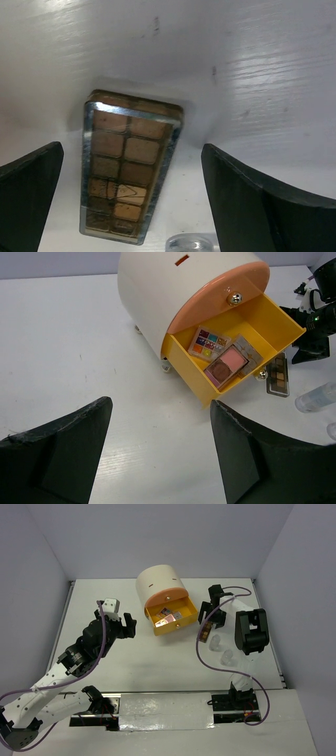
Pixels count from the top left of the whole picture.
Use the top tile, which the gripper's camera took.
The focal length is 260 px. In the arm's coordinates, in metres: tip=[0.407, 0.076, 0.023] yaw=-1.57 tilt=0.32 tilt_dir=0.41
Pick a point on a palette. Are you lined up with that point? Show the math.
Palette: at (127, 174)
Spot straight below the gripper: (131, 147)
Offset right in the picture ≈ -0.003 m
Offset up in the picture ≈ -0.023 m
Picture right, in the arm's axes = (cos(yaw), sin(yaw)) = (cos(-1.57), sin(-1.57)) = (0.001, -1.000)
Picture up, in the arm's axes = (-sin(yaw), cos(yaw)) = (1.000, 0.001)
Move = offset right × picture right + offset up × picture up = -0.003 × (0.001, -1.000) + (-0.023) × (1.000, 0.001) = (-0.023, 0.003) m
Goal = tip + move = (0.407, 0.076) + (-0.023, 0.003) = (0.384, 0.079) m
Distance to move = √((-0.023)² + 0.003²) = 0.023 m
Lined up (within 0.02 m)? 0.023 ≥ 0.02, so no
